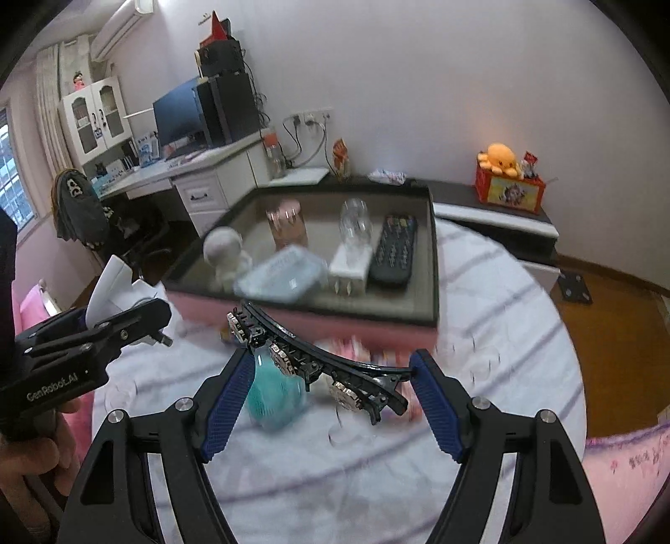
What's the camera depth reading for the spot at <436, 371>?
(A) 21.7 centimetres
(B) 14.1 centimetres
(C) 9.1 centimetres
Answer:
C
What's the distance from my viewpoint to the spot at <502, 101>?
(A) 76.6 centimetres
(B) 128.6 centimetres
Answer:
A
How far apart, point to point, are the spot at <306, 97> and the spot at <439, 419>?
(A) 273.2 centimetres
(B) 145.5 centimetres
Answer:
B
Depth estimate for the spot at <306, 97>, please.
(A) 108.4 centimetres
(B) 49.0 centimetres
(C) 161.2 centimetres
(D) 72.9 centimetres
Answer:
A
